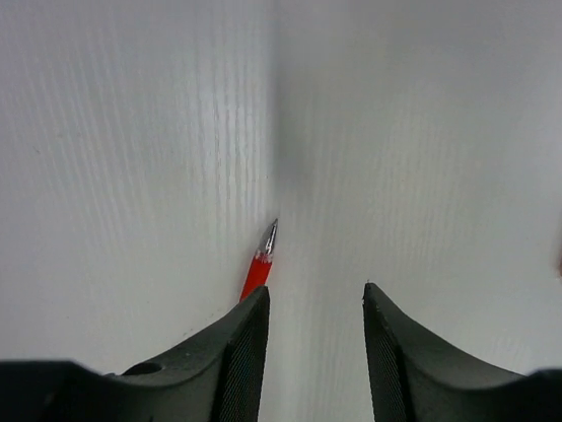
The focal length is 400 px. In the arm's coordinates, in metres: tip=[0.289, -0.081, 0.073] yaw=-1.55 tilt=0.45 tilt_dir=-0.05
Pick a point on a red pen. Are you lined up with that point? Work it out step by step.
Red pen: pixel (262, 262)
Where the gripper would land: (311, 221)
Offset right in the picture ≈ -0.026 m
Offset up in the picture ≈ -0.022 m
Picture right, in the arm's axes = (cos(yaw), sin(yaw)) = (cos(-1.55), sin(-1.55)) = (0.021, -1.000)
Picture up, in the arm's axes = (-sin(yaw), cos(yaw)) = (1.000, 0.021)
Move = offset right × picture right + offset up × picture up = -0.026 × (0.021, -1.000) + (-0.022) × (1.000, 0.021) = (-0.023, 0.026) m
New position = tip + move = (0.289, -0.081) + (-0.023, 0.026) = (0.266, -0.055) m
Length of the move = √((-0.023)² + 0.026²) = 0.035 m
Lined up (within 0.02 m)? 0.035 ≥ 0.02, so no
